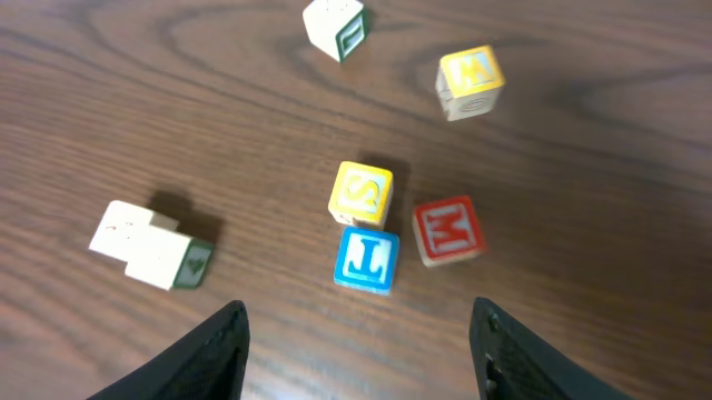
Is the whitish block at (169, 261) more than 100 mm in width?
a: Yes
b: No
b: No
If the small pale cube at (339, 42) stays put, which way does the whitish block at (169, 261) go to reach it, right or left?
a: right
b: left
a: right
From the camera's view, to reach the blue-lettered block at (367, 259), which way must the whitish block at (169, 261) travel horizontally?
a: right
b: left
a: right
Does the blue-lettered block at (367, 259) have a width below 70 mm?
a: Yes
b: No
a: Yes
